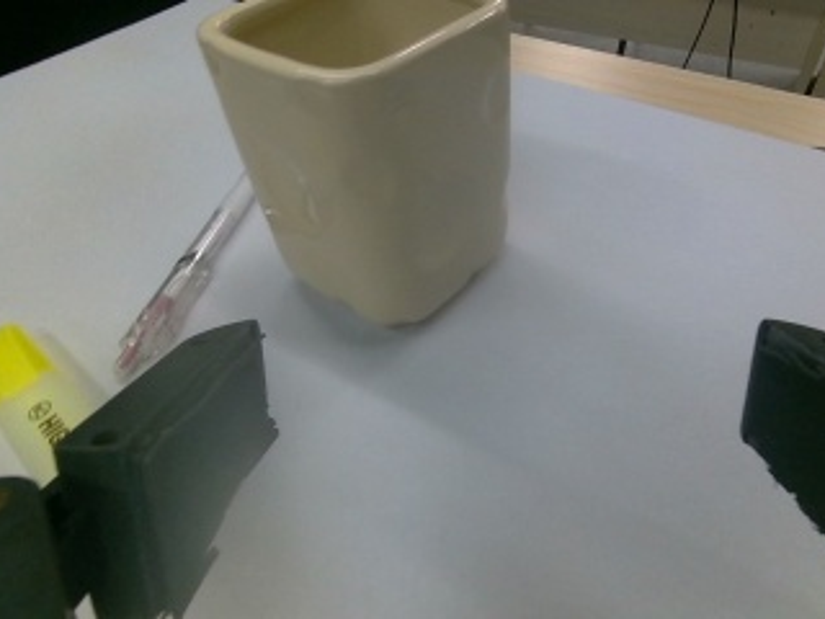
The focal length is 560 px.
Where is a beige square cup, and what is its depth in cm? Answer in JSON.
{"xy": [362, 83], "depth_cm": 14.5}
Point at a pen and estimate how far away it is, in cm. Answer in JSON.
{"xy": [153, 328], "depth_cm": 22.5}
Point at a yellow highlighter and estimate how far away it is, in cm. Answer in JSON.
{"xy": [37, 401], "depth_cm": 19.6}
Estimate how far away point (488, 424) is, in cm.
19.5
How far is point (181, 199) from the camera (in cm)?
29.9
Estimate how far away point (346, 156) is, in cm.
16.1
